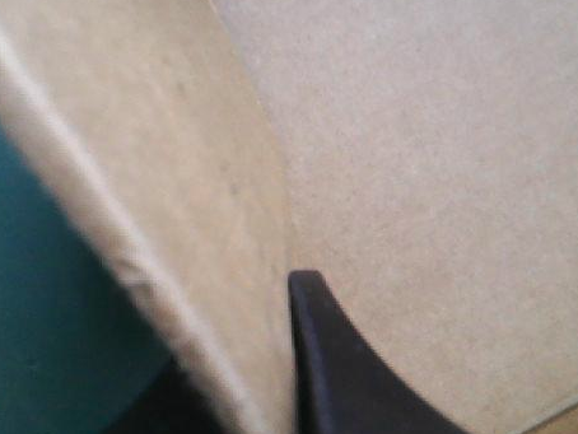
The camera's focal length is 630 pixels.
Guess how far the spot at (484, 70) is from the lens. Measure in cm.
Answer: about 19.6 cm
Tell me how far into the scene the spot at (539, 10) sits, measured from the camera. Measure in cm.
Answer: about 19.6 cm
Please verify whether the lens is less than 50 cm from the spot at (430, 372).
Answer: yes
